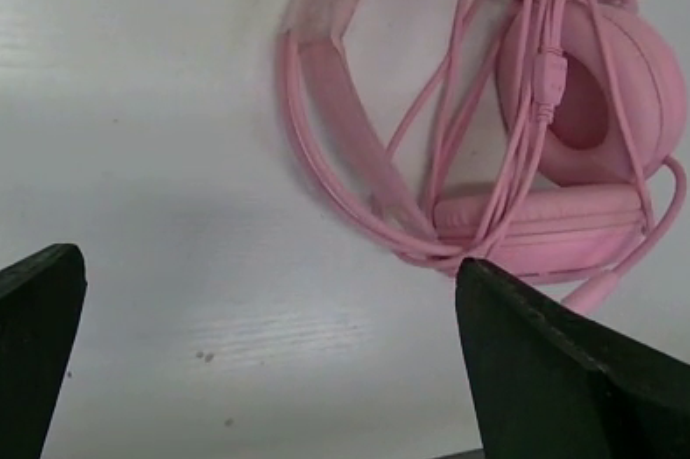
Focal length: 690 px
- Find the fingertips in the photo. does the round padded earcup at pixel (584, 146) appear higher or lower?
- In the photo, the round padded earcup at pixel (584, 146) appears higher than the fingertips.
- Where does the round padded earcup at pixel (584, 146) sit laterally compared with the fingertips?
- 15.8 cm to the right to line up with the round padded earcup at pixel (584, 146).
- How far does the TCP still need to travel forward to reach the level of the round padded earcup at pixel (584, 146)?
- Roughly 16.7 cm ahead of the tips.
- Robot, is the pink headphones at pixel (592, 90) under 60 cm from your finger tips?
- Yes.
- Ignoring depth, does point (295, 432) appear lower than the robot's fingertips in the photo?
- Yes.
